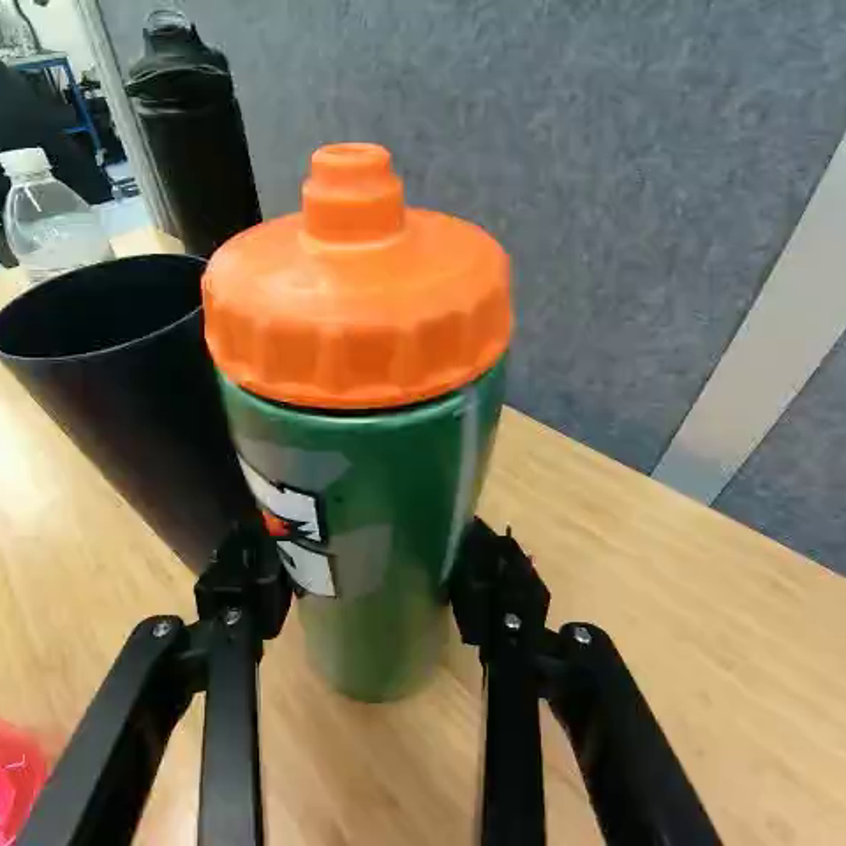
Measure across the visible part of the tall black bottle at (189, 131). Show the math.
Actual size ≈ 7.2 cm
Endpoints: (150, 145), (239, 114)
Size in the image = √((239 - 150)² + (145 - 114)²) = 94 px
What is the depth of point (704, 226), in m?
0.234
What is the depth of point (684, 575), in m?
0.250
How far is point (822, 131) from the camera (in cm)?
18.2
